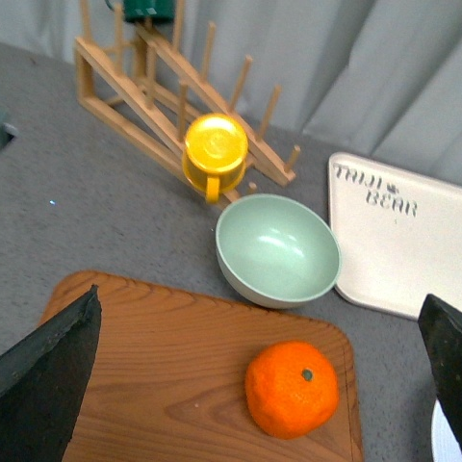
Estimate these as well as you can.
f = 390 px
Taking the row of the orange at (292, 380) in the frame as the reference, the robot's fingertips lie above it.
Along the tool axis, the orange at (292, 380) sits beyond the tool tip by 0.117 meters.
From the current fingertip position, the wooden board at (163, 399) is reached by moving 0.060 meters left, 0.214 meters down and 0.133 meters forward.
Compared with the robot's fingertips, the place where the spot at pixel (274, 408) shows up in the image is lower.
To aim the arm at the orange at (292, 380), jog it 0.043 meters right and 0.172 meters down.
